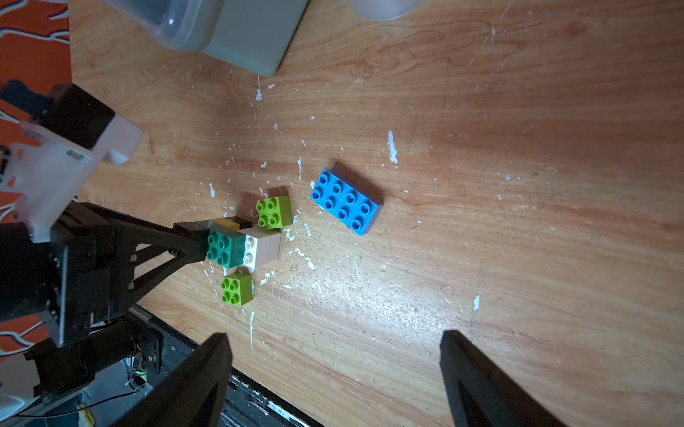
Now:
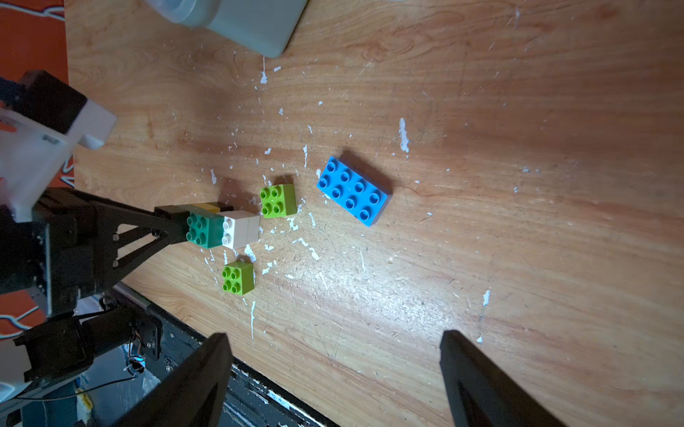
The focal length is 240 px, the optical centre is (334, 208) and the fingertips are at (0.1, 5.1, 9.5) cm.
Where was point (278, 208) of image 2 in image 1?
[274, 219]
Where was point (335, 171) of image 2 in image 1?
[327, 183]
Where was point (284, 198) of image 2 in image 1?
[280, 210]
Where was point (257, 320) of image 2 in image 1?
[256, 331]
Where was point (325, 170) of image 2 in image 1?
[318, 182]
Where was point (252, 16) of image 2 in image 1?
[245, 40]
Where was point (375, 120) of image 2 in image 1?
[365, 133]
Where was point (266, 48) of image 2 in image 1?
[260, 68]
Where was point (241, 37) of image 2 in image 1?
[235, 59]
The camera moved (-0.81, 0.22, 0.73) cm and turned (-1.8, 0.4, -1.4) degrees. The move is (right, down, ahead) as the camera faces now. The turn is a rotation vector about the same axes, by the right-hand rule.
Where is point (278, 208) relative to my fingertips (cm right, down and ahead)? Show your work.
In image 1: (274, 219)
Lens distortion: small
With the camera's turn undone = (274, 219) rotated by (1.8, -0.4, 1.4) degrees = (272, 210)
Parallax in x = 272 - 278 = -6 px, too small to triangulate
Estimated depth ~ 25.5 cm
Right of the camera = (x - centre x) * depth / focal length = (278 - 334) * 25.5 / 240 = -6.0 cm
Down from the camera = (y - centre y) * depth / focal length = (208 - 208) * 25.5 / 240 = 0.0 cm
From the fingertips = (right, down, depth) - fingertips = (-6.0, 0.0, 25.5) - (0.1, 5.1, 9.5) = (-6.1, -5.1, 16.0) cm
If I closed now, would that point be between the fingertips? no
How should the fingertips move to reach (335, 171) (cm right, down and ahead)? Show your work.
In image 1: (327, 183)
Lens distortion: small
With the camera's turn undone = (327, 183) rotated by (1.8, -0.4, 1.4) degrees = (326, 175)
Parallax in x = 326 - 335 = -9 px, too small to triangulate
Estimated depth ~ 21.8 cm
Right of the camera ~ 0.1 cm
Down from the camera ~ -3.1 cm
From the fingertips = (right, down, depth) - fingertips = (0.1, -3.1, 21.8) - (0.1, 5.1, 9.5) = (0.0, -8.2, 12.3) cm
If I closed now, would that point be between the fingertips? no
